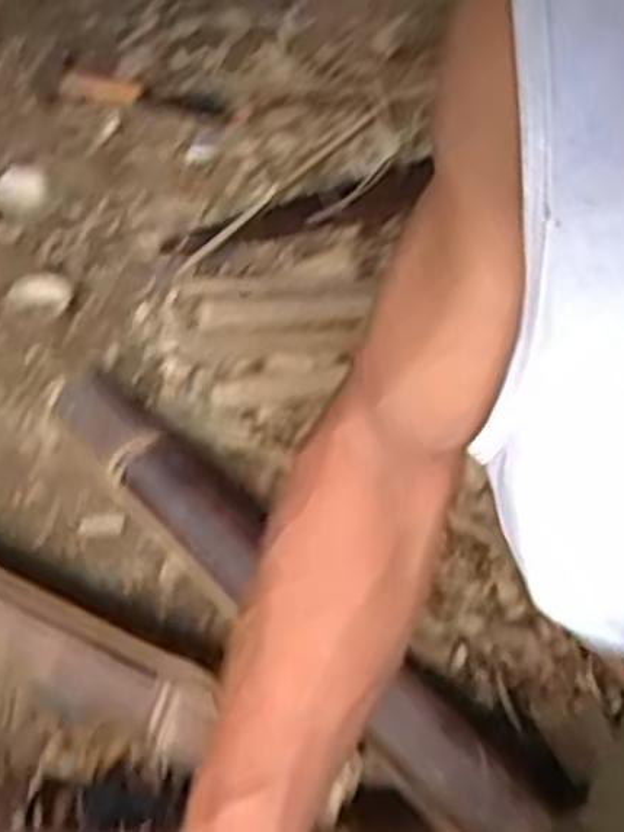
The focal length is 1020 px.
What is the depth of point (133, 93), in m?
1.150
